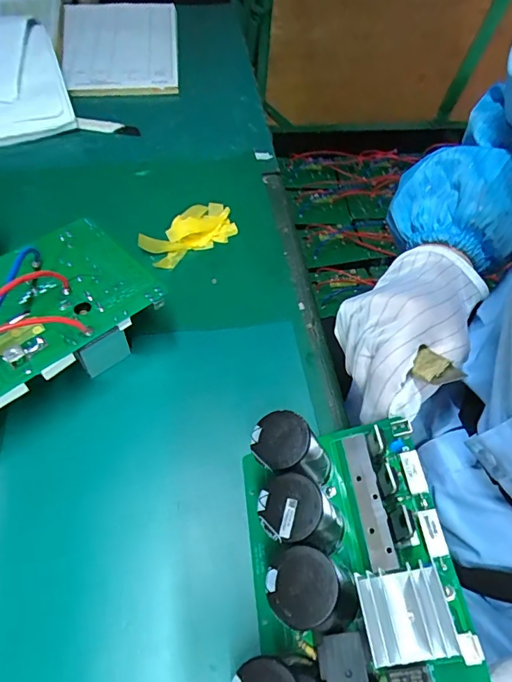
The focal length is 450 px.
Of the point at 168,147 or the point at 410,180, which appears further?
the point at 168,147

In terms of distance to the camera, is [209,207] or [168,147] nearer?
[209,207]

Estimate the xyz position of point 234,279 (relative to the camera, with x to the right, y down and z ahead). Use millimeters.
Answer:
(-20, -56, 411)

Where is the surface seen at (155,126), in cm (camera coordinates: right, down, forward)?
(-12.2, -26.2, 55.5)

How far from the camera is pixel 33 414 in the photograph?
1.033 feet

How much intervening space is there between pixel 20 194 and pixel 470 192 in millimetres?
449

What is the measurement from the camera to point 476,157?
1.135ft

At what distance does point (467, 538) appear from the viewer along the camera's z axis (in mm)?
331

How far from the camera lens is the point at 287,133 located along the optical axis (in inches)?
40.65

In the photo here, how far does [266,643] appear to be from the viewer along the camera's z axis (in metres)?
0.245

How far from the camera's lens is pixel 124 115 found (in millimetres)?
570

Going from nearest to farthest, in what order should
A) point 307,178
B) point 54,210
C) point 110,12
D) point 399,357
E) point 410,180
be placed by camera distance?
point 399,357 → point 410,180 → point 54,210 → point 110,12 → point 307,178

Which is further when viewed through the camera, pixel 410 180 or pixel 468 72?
pixel 468 72

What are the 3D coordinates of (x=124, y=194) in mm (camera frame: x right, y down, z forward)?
(-147, -163, 508)

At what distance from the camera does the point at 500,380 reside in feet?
0.854

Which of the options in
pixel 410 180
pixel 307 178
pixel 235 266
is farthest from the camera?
pixel 307 178

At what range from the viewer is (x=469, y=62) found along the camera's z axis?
2.991 feet

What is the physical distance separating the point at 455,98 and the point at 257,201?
77.4cm

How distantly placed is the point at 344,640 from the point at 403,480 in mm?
89

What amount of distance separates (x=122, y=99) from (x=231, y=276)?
1.155 feet

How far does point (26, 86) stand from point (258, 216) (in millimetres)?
333

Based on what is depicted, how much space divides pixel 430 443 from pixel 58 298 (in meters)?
0.294

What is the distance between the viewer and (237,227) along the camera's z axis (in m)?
0.449
